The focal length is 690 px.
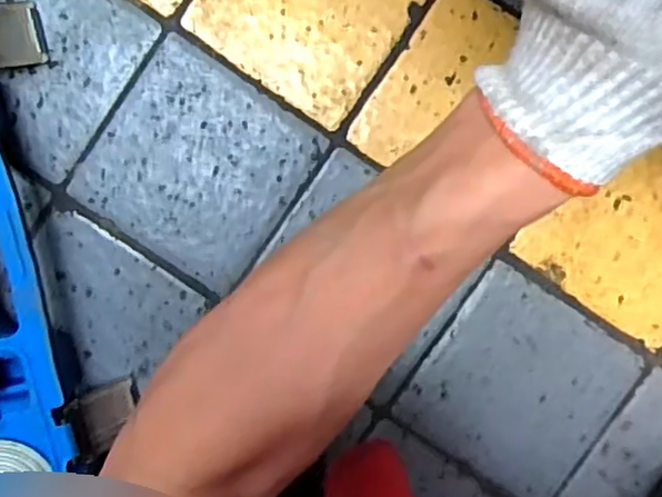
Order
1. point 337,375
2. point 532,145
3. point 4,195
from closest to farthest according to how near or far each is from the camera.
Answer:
1. point 532,145
2. point 337,375
3. point 4,195

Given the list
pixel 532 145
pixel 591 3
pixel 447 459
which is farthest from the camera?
pixel 447 459

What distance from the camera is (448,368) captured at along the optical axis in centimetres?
57.0

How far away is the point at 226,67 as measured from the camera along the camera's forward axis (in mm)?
526

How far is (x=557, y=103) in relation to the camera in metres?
0.26

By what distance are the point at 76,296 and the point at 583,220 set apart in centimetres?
40.9

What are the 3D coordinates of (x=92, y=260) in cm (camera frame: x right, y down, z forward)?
(-19.2, 0.9, 54.1)

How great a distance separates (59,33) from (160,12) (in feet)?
0.26

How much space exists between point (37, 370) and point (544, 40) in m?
0.41

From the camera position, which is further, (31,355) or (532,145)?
(31,355)

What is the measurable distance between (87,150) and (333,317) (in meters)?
0.32

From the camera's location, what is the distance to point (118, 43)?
1.698 feet

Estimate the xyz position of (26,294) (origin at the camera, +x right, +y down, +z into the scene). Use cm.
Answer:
(-22.1, 3.2, 48.5)

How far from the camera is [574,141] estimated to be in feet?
0.86

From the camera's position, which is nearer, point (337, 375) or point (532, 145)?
point (532, 145)

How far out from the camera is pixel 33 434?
506 mm

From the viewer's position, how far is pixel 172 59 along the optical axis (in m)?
0.52

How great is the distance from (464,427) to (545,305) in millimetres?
118

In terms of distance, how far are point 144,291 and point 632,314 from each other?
0.39 meters

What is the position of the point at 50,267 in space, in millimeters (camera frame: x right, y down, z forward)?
(-226, 15, 539)

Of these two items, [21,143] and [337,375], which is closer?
[337,375]

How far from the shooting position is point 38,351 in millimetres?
490

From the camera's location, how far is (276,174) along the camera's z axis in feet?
1.77
